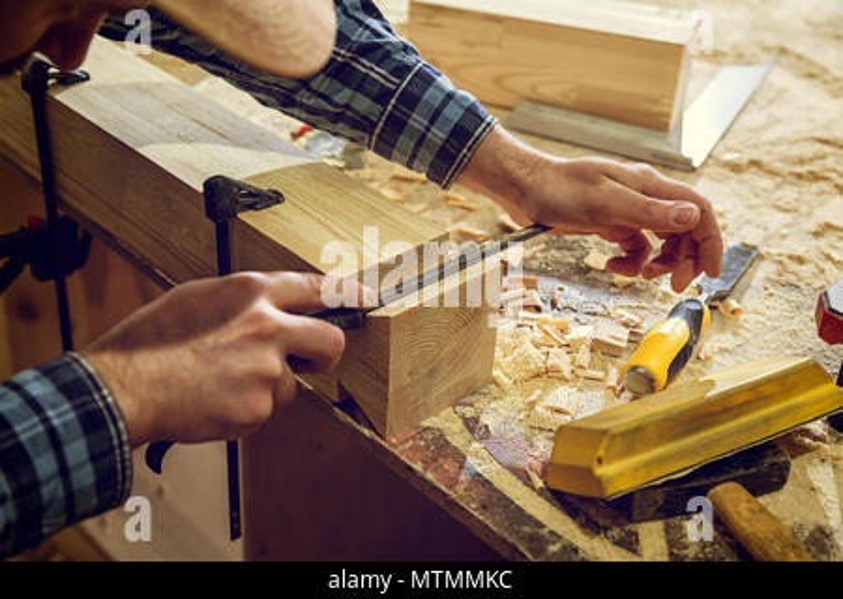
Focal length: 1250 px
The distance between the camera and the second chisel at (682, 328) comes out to 100.5 cm.
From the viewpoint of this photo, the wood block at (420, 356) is 92.7 cm away.
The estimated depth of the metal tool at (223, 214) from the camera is 96.7 cm.
